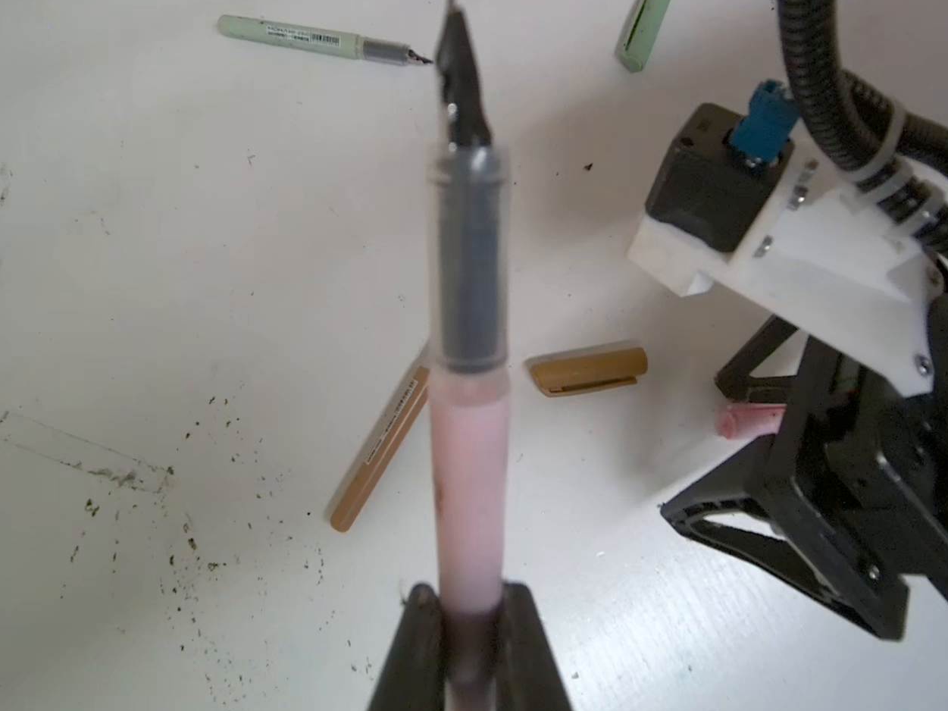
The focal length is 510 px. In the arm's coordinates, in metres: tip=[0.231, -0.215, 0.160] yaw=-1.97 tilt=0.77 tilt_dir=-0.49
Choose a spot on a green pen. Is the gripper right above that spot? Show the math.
Green pen: at (311, 36)
Where the gripper would land: (471, 611)
Gap right in the picture ~ -0.078 m
Gap up in the picture ~ 0.250 m
Picture right, in the arm's axes = (cos(yaw), sin(yaw)) = (cos(-1.97), sin(-1.97)) = (-0.389, -0.921)
Picture up, in the arm's axes = (-sin(yaw), cos(yaw)) = (0.921, -0.389)
Move = gap right * picture right + gap up * picture up = -0.078 * (-0.389, -0.921) + 0.250 * (0.921, -0.389) = (0.261, -0.025) m
Goal = tip + move = (0.231, -0.215) + (0.261, -0.025) = (0.492, -0.240) m
Length of the move = sqrt(0.261**2 + (-0.025)**2) = 0.262 m
Lined up (within 0.02 m)? 0.262 >= 0.02, so no
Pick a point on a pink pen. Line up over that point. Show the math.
Pink pen: at (467, 438)
Where the gripper would land: (471, 611)
Gap right in the picture ~ -0.003 m
Gap up in the picture ~ 0.027 m
Picture right, in the arm's axes = (cos(yaw), sin(yaw)) = (cos(-1.97), sin(-1.97)) = (-0.389, -0.921)
Picture up, in the arm's axes = (-sin(yaw), cos(yaw)) = (0.921, -0.389)
Move = gap right * picture right + gap up * picture up = -0.003 * (-0.389, -0.921) + 0.027 * (0.921, -0.389) = (0.026, -0.008) m
Goal = tip + move = (0.231, -0.215) + (0.026, -0.008) = (0.257, -0.223) m
Length of the move = sqrt(0.026**2 + (-0.008)**2) = 0.027 m
Lined up before moving (within 0.02 m)? 0.027 >= 0.02, so no
